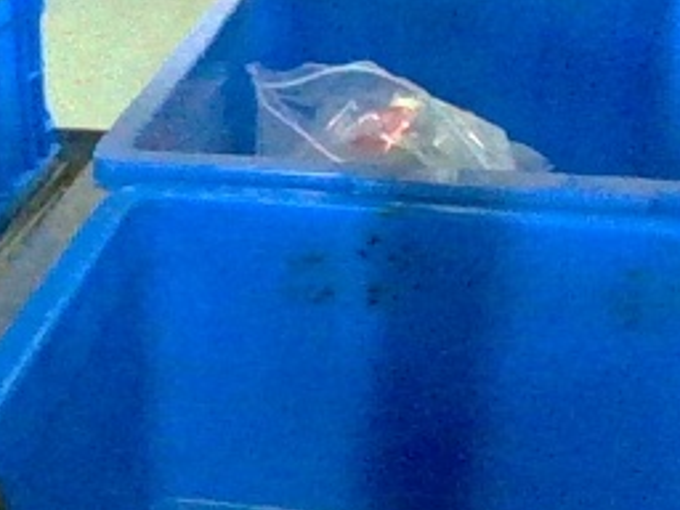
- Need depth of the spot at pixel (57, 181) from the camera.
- Approximately 862 millimeters.
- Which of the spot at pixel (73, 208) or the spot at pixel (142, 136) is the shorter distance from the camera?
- The spot at pixel (142, 136).
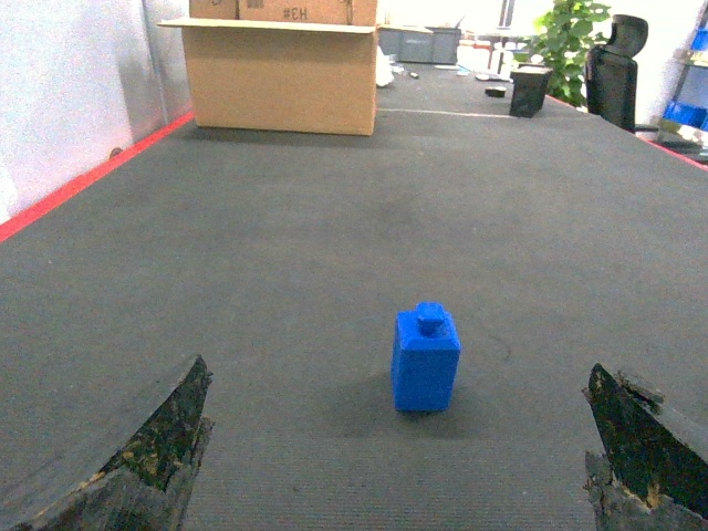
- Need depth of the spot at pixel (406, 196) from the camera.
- Approximately 786 millimeters.
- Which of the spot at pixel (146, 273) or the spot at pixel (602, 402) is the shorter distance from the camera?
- The spot at pixel (602, 402).
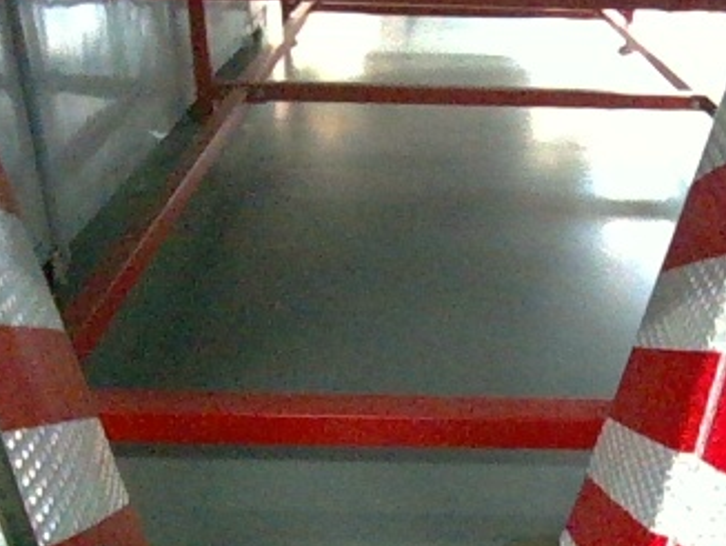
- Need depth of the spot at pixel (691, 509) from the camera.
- Approximately 536 millimeters.
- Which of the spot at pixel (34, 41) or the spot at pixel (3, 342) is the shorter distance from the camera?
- The spot at pixel (3, 342).
